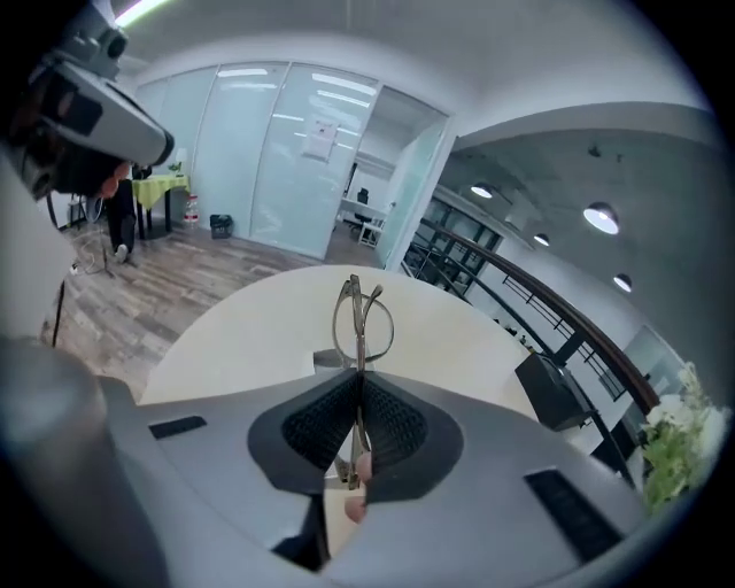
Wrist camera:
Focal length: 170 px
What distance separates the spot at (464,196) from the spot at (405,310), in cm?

517.2 centimeters

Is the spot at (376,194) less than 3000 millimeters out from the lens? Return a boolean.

false

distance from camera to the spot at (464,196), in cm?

408.4 centimeters

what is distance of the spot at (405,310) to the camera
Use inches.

18.3 inches

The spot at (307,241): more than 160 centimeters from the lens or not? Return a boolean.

true

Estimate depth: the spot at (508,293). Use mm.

5175 millimeters

